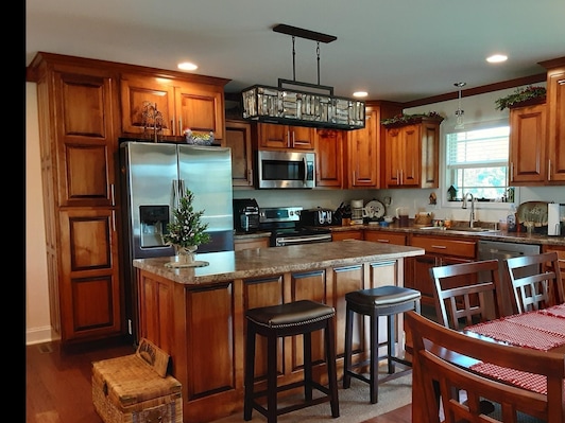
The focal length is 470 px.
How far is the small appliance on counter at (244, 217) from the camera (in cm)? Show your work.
Endpoints: (246, 198), (246, 233)
Actual size: about 38.7 cm
Size in pixels = 233 - 198 = 35 px
Distance = focal length * actual size / size in pixels = 470 * 38.7 / 35 = 519.7 cm
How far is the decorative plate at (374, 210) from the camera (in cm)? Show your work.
Endpoints: (364, 209), (385, 209)
Actual size: about 29.1 cm
Size in pixels = 385 - 364 = 21 px
Distance = focal length * actual size / size in pixels = 470 * 29.1 / 21 = 651.3 cm
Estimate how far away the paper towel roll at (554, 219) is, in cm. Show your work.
Endpoints: (554, 203), (554, 236)
Actual size: about 30.0 cm
Size in pixels = 236 - 203 = 33 px
Distance = focal length * actual size / size in pixels = 470 * 30.0 / 33 = 427.3 cm
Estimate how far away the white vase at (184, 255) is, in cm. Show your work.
Endpoints: (174, 248), (197, 248)
Actual size: about 13.9 cm
Size in pixels = 197 - 174 = 23 px
Distance = focal length * actual size / size in pixels = 470 * 13.9 / 23 = 284.0 cm
